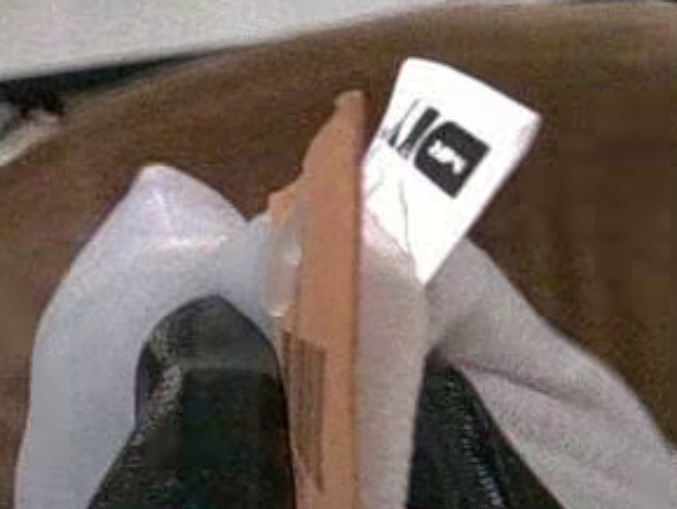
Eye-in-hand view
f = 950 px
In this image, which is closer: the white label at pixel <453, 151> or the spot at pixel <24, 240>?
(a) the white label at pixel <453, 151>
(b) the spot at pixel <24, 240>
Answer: (a)
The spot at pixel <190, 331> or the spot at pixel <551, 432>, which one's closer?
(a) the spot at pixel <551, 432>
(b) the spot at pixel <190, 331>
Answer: (b)
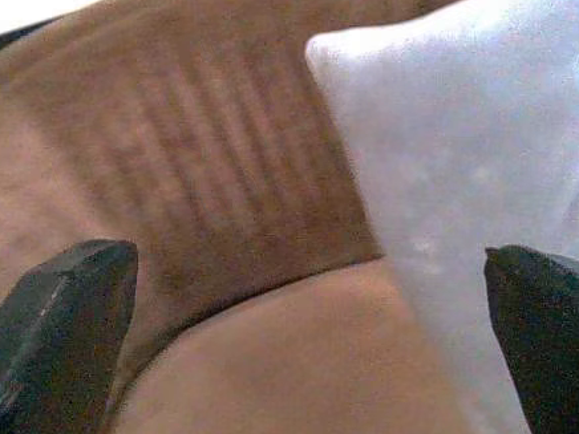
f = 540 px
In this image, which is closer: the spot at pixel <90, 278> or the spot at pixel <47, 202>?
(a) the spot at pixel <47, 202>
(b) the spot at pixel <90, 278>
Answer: (b)
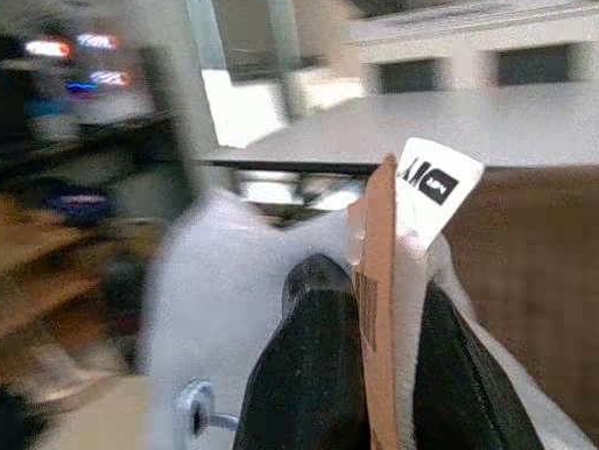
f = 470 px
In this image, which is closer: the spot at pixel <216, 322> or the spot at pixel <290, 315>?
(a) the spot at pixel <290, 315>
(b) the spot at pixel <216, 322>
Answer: (a)
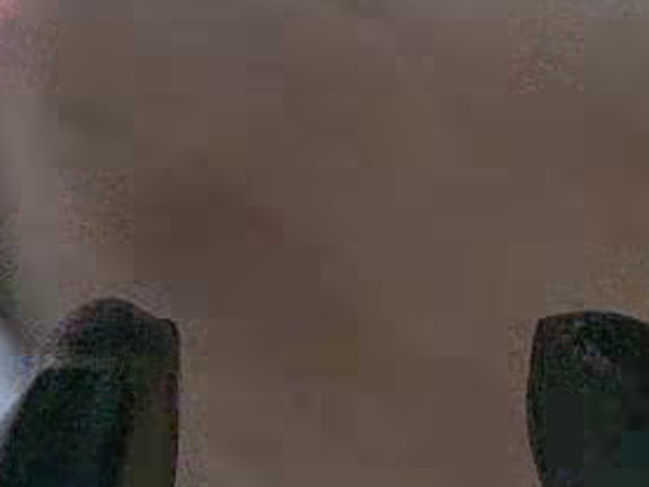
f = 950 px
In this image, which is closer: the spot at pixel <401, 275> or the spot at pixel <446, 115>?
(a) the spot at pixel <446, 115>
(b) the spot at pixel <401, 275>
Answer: (b)
